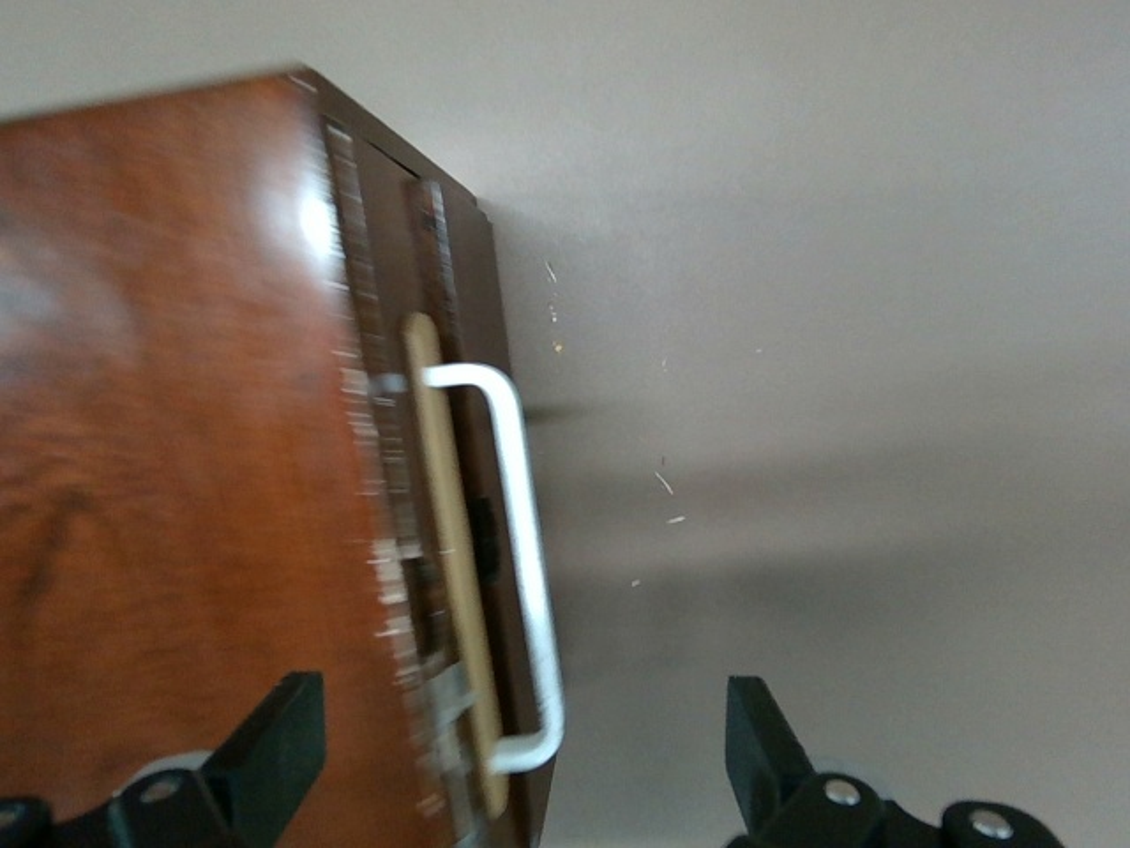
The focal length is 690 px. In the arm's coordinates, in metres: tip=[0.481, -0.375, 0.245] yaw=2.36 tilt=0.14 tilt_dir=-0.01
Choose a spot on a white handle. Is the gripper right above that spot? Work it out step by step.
White handle: at (516, 751)
Where the gripper would land: (594, 458)
Offset right in the image: about -0.022 m
Offset up in the image: about -0.081 m
Image right, in the arm's axes = (cos(yaw), sin(yaw)) = (cos(2.36), sin(2.36)) = (-0.710, 0.704)
Image up, in the arm's axes = (-sin(yaw), cos(yaw)) = (-0.704, -0.710)
Move = offset right * image right + offset up * image up = -0.022 * (-0.710, 0.704) + (-0.081) * (-0.704, -0.710) = (0.073, 0.042) m
New position = tip + move = (0.481, -0.375) + (0.073, 0.042) = (0.554, -0.333) m
Length of the move = sqrt(0.073^2 + 0.042^2) = 0.084 m
Lined up (within 0.02 m)? 0.084 >= 0.02, so no
